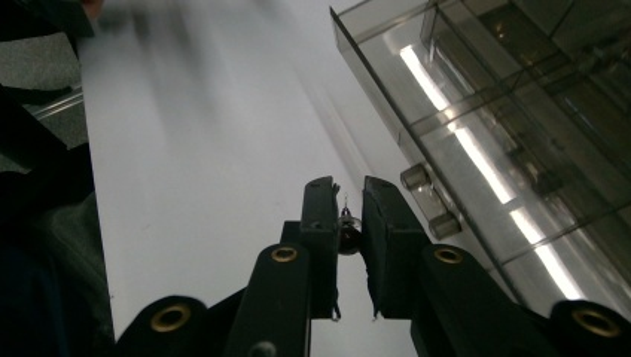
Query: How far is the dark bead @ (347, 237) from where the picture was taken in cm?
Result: 8.9 cm
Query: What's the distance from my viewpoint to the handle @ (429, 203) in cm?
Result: 14.1 cm
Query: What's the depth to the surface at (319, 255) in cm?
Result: 7.3 cm
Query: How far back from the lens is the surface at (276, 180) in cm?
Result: 21.2 cm
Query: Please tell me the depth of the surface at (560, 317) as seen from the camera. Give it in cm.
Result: 5.4 cm
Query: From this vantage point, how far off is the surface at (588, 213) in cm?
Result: 15.9 cm
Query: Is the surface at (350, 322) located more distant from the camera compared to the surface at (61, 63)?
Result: no
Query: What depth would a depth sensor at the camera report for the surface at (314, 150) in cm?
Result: 21.6 cm
